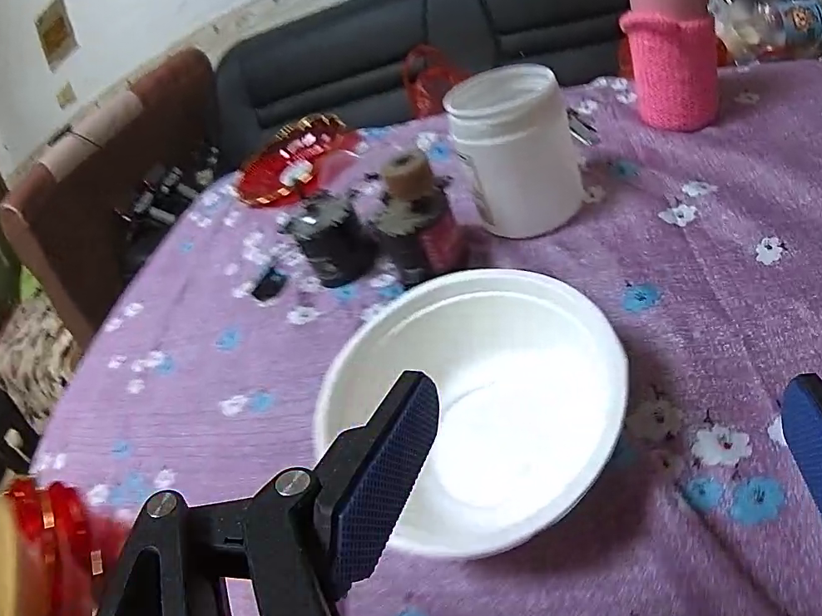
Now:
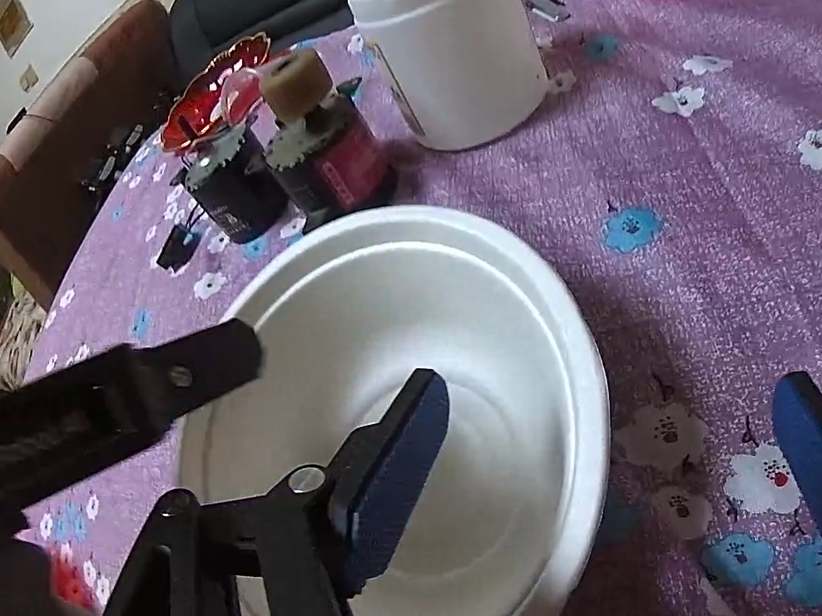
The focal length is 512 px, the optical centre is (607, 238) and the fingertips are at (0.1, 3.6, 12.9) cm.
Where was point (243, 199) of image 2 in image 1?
[340, 253]
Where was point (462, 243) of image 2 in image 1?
[543, 294]
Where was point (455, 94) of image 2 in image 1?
[522, 199]
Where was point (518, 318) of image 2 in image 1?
[576, 339]
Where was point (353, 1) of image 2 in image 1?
[452, 120]
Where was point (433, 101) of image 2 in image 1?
[506, 203]
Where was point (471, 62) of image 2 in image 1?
[535, 178]
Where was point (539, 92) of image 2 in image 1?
[578, 201]
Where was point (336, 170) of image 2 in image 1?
[432, 242]
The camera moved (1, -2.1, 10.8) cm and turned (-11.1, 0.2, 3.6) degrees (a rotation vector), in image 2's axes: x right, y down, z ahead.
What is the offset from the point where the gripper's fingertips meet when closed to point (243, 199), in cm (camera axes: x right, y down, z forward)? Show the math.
Same point in image 1: (340, 253)
Lens distortion: too large to triangulate
Depth by eye ≈ 25.0 cm
Right of the camera ≈ -21.9 cm
Down from the camera ≈ -2.4 cm
Offset = (right, down, depth) - fingertips = (-21.9, -2.4, 25.0) - (0.1, 3.6, 12.9) = (-22.0, -6.0, 12.1) cm
Between the fingers? no
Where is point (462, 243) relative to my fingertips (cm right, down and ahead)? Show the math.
Same point in image 1: (543, 294)
Lens distortion: small
Corrected for the turn = (543, 294) rotated by (11.1, -0.2, -3.6) degrees = (542, 199)
Parallax in x = 542 - 462 = 80 px
Pixels from centre = 542 - 607 = -65 px
Depth = (focal length × move right - pixels from centre × move ahead) / parallax = (512 × 1 - (-65) × 10.8) / 80 = (512 - (-702)) / 80 = 1214 / 80 = 15.2 cm
Right of the camera = (x - centre x) × depth / focal length = (462 - 607) × 15.2 / 512 = -4.3 cm
Down from the camera = (y - centre y) × depth / focal length = (243 - 238) × 15.2 / 512 = 0.1 cm
Offset = (right, down, depth) - fingertips = (-4.3, 0.1, 15.2) - (0.1, 3.6, 12.9) = (-4.4, -3.5, 2.3) cm
Between the fingers? no
